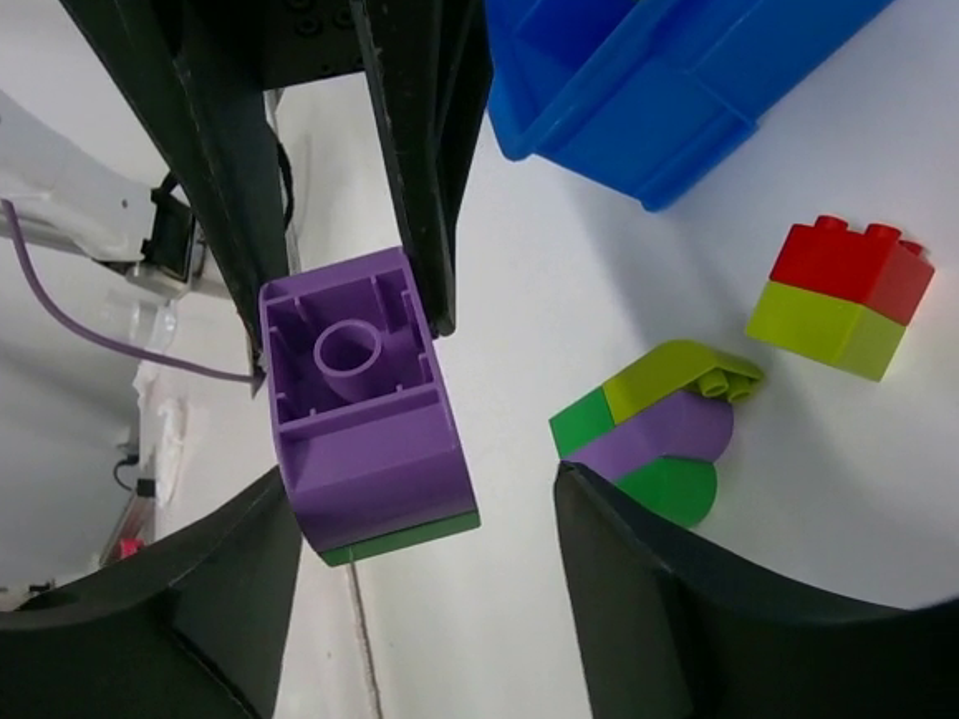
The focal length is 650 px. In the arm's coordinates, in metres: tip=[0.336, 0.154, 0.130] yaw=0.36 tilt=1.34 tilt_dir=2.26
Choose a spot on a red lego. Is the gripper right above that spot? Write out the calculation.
Red lego: at (877, 270)
Spot straight below the gripper: (760, 520)
Gap right in the picture ≈ 0.062 m
Gap up in the picture ≈ 0.063 m
Picture right, in the arm's axes = (cos(yaw), sin(yaw)) = (cos(0.36), sin(0.36)) = (0.936, 0.352)
Picture up, in the arm's axes = (-sin(yaw), cos(yaw)) = (-0.352, 0.936)
Move = gap right * picture right + gap up * picture up = 0.062 * (0.936, 0.352) + 0.063 * (-0.352, 0.936) = (0.036, 0.081) m
Target = tip + move = (0.336, 0.154) + (0.036, 0.081) = (0.372, 0.235) m
Distance to move = sqrt(0.036^2 + 0.081^2) = 0.089 m
Lined up (within 0.02 m)? 0.089 >= 0.02, so no
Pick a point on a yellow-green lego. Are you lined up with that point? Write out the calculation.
Yellow-green lego: at (838, 333)
Spot straight below the gripper: (760, 520)
Gap right in the picture ≈ 0.049 m
Gap up in the picture ≈ 0.048 m
Picture right, in the arm's axes = (cos(yaw), sin(yaw)) = (cos(0.36), sin(0.36)) = (0.936, 0.352)
Picture up, in the arm's axes = (-sin(yaw), cos(yaw)) = (-0.352, 0.936)
Move = gap right * picture right + gap up * picture up = 0.049 * (0.936, 0.352) + 0.048 * (-0.352, 0.936) = (0.029, 0.062) m
Target = tip + move = (0.336, 0.154) + (0.029, 0.062) = (0.365, 0.216) m
Distance to move = sqrt(0.029^2 + 0.062^2) = 0.068 m
Lined up (within 0.02 m)? 0.068 >= 0.02, so no
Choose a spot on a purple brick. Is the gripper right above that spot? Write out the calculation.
Purple brick: at (371, 461)
Spot straight below the gripper: (760, 520)
Gap right in the picture ≈ 0.023 m, ignoring height (the point only appears left of the landing spot because of the viewpoint)
Gap up in the picture ≈ -0.002 m
Picture right, in the arm's axes = (cos(yaw), sin(yaw)) = (cos(0.36), sin(0.36)) = (0.936, 0.352)
Picture up, in the arm's axes = (-sin(yaw), cos(yaw)) = (-0.352, 0.936)
Move = gap right * picture right + gap up * picture up = 0.023 * (0.936, 0.352) + (-0.002) * (-0.352, 0.936) = (0.022, 0.006) m
Target = tip + move = (0.336, 0.154) + (0.022, 0.006) = (0.358, 0.160) m
Distance to move = sqrt(0.022^2 + 0.006^2) = 0.023 m
Lined up (within 0.02 m)? 0.023 >= 0.02, so no
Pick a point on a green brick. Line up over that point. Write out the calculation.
Green brick: at (585, 419)
Spot straight below the gripper: (760, 520)
Gap right in the picture ≈ -0.051 m
Gap up in the picture ≈ 0.044 m
Picture right, in the arm's axes = (cos(yaw), sin(yaw)) = (cos(0.36), sin(0.36)) = (0.936, 0.352)
Picture up, in the arm's axes = (-sin(yaw), cos(yaw)) = (-0.352, 0.936)
Move = gap right * picture right + gap up * picture up = -0.051 * (0.936, 0.352) + 0.044 * (-0.352, 0.936) = (-0.063, 0.023) m
Target = tip + move = (0.336, 0.154) + (-0.063, 0.023) = (0.273, 0.177) m
Distance to move = sqrt((-0.063)^2 + 0.023^2) = 0.067 m
Lined up already (within 0.02 m)? 0.067 >= 0.02, so no
